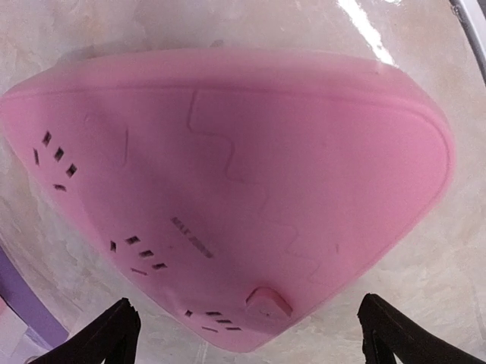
(1) What is the fingertip distance to the pink socket block at (244, 175)? No need to be exact. Spell it out.
Solution: Three inches.
